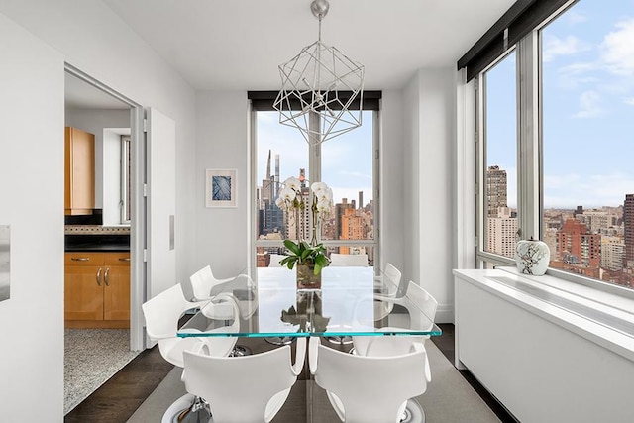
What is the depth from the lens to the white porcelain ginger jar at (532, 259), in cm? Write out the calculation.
Opposite edges: (532, 238), (532, 275)
Physical size parallel to the image plane ≈ 25.2 cm
Size in the image = 275 − 238 = 37 px
Focal length ≈ 370 px
Depth = focal length × physical size ÷ size in the image = 370 × 25.2 ÷ 37 = 252.0 cm
